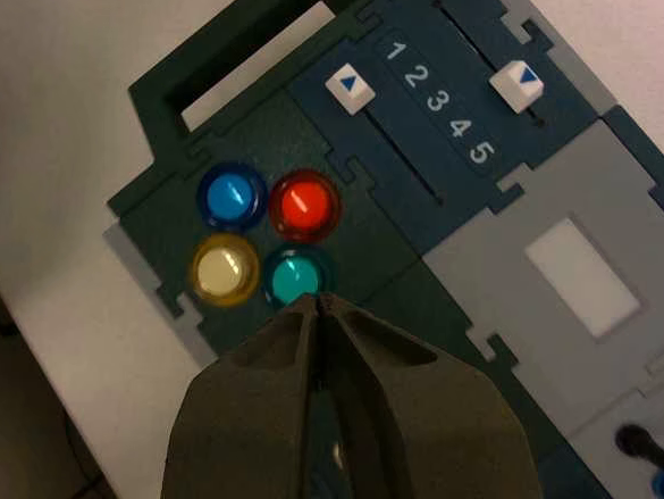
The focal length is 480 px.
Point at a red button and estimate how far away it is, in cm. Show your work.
Pixel: (305, 207)
Edges: (305, 169), (305, 243)
Size in the image = 243 - 169 = 74 px
Physical size: about 3.3 cm
Depth = focal length * physical size / size in the image = 480 * 3.3 / 74 = 21.4 cm
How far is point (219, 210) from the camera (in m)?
0.22
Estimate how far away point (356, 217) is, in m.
0.22
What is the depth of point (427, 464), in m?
0.07
